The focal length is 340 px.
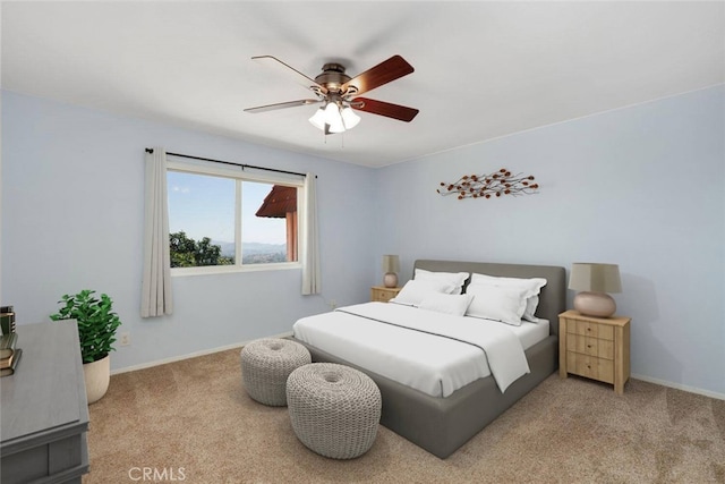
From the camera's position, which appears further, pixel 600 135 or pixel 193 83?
pixel 600 135

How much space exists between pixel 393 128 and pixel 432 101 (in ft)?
2.42

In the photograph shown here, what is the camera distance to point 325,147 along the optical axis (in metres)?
4.39

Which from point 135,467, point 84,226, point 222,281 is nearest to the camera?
point 135,467

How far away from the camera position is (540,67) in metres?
2.35

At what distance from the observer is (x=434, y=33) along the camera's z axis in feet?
6.43

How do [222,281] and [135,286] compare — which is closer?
[135,286]

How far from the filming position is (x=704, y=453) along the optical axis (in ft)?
6.63

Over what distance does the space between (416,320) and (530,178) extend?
81.4 inches

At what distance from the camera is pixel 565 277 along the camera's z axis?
3465 mm

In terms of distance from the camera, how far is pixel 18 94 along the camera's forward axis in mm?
2771

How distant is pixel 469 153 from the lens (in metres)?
4.28

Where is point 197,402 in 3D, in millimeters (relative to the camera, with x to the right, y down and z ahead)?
(-1307, 1276, 2678)

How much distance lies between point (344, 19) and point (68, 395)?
79.2 inches

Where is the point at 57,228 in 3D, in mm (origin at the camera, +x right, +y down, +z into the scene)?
(-2656, -118, 2938)

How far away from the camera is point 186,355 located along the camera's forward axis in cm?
364

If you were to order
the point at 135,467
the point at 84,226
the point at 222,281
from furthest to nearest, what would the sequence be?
the point at 222,281 → the point at 84,226 → the point at 135,467

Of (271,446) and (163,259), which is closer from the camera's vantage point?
(271,446)

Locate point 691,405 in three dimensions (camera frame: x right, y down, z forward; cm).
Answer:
(252, 125, 259)

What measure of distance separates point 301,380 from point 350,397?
0.37 meters

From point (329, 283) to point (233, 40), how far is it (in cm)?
344

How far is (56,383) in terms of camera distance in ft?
3.57

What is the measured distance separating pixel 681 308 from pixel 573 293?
2.66 feet
